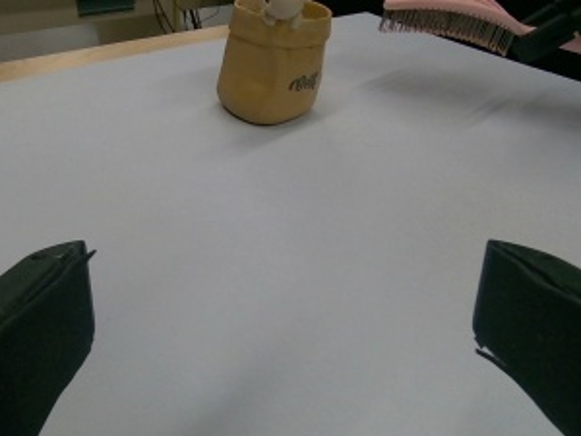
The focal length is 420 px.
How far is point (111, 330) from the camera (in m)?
0.179
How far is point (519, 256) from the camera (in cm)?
8.0
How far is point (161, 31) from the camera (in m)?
1.588
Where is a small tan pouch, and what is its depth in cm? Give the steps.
Pixel: (274, 61)
Edge pixels: (226, 51), (322, 70)
Apparent size = √((322 - 226)² + (70 - 51)²) = 98 px
True size ≈ 7.6 cm
Distance from the camera = focal length × true size / apparent size = 420 × 7.6 / 98 = 32.6 cm
